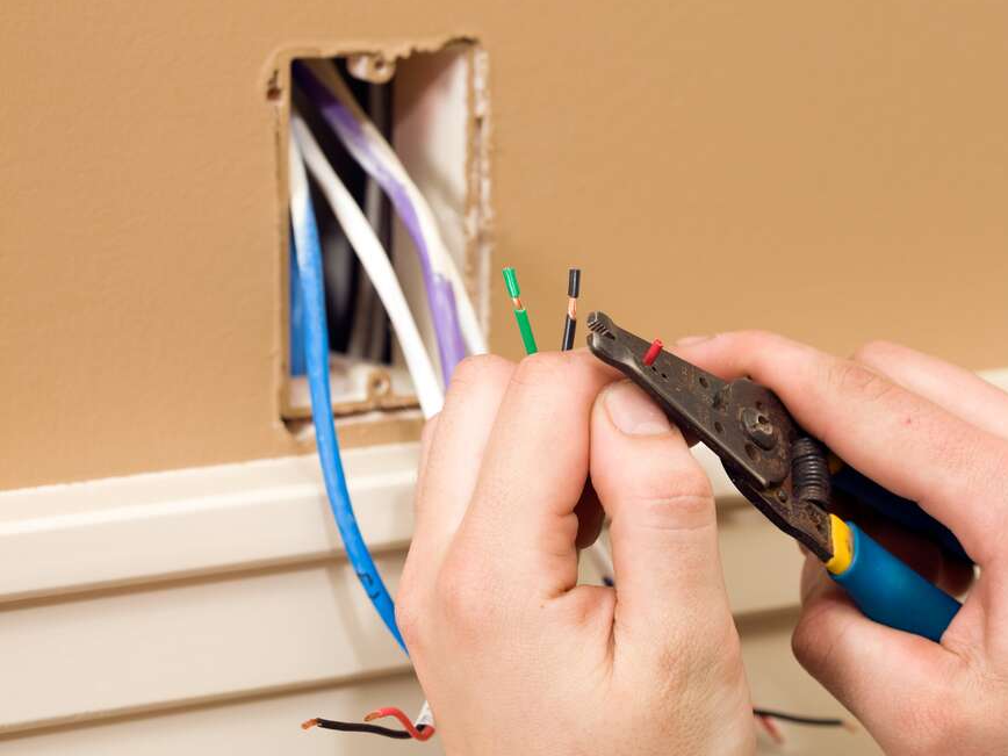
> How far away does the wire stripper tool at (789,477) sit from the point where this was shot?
Around 45.8 centimetres
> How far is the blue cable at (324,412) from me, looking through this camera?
Around 47.7 centimetres
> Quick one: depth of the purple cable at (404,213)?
Around 49.6 centimetres
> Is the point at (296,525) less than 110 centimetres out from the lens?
Yes
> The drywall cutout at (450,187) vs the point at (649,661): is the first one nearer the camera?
No
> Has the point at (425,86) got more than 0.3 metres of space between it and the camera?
Yes
